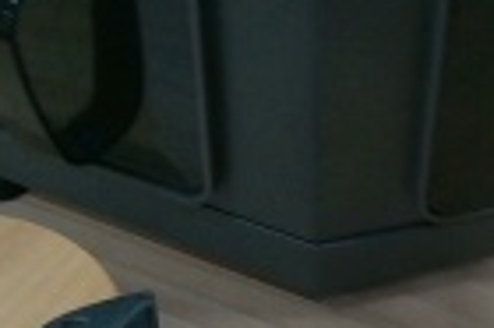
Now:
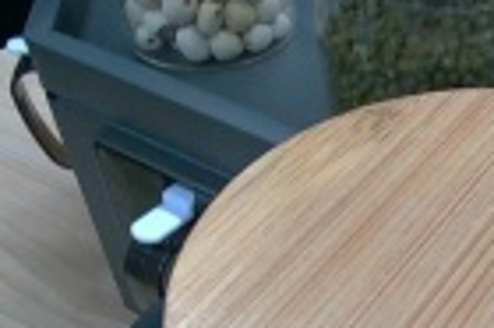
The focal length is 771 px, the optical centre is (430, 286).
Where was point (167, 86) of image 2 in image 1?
out of view
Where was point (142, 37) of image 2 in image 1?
out of view
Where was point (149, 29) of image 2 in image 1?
out of view
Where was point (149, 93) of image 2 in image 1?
out of view
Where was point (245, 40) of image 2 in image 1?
out of view
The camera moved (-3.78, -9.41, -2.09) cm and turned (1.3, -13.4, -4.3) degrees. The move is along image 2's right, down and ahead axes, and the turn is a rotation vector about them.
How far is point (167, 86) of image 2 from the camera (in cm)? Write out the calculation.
Same point in image 1: out of view, so can't triangulate
Estimated depth ~ 22.8 cm
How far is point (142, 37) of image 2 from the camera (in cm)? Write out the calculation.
Same point in image 1: out of view, so can't triangulate
Estimated depth ~ 27.2 cm
